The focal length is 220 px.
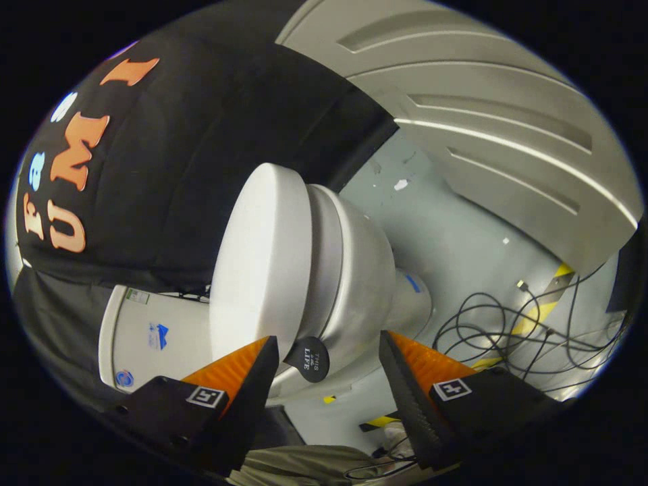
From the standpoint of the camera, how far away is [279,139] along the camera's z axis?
75.6 centimetres

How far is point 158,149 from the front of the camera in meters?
0.578

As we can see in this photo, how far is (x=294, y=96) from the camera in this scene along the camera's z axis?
641 mm

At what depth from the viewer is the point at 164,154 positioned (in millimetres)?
604

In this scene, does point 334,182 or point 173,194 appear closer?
point 173,194

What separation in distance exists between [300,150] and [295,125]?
0.124 m

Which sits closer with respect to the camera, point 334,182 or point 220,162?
point 220,162

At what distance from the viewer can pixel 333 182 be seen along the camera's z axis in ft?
3.182

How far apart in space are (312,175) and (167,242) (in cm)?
76.2

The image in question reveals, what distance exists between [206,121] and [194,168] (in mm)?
212

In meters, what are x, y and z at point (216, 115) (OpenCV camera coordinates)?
(-0.383, -0.530, 0.592)

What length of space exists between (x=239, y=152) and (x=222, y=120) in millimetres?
167

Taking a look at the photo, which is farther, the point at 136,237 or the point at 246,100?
the point at 136,237

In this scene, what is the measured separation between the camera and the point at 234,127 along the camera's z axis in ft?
2.152

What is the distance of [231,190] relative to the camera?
0.818m

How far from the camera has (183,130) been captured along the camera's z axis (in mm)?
578

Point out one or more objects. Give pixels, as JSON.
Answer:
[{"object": "toilet lid", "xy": [262, 260]}, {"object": "pale floor", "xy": [462, 243]}, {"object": "seat", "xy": [327, 263]}, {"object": "round dark tag", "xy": [308, 359]}, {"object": "bowl", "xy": [367, 283]}, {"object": "white cistern", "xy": [158, 337]}]

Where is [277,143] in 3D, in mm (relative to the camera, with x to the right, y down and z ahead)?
(-181, -444, 765)
